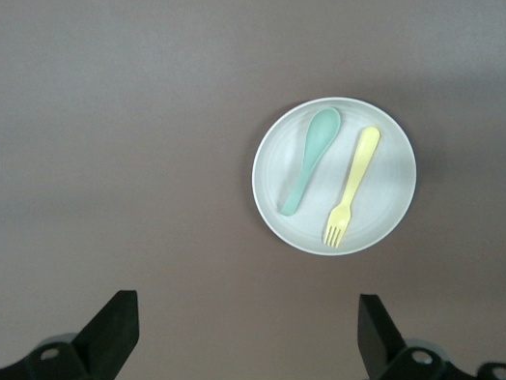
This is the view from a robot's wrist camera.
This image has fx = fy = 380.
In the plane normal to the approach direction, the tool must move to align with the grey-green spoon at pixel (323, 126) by 7.1 cm to the right and 9.3 cm up.
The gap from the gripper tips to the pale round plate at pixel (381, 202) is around 35.2 cm.
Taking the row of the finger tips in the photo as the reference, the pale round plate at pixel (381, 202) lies above it.
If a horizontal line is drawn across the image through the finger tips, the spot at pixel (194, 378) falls below it.
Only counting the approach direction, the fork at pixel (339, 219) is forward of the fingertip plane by 32.0 cm.
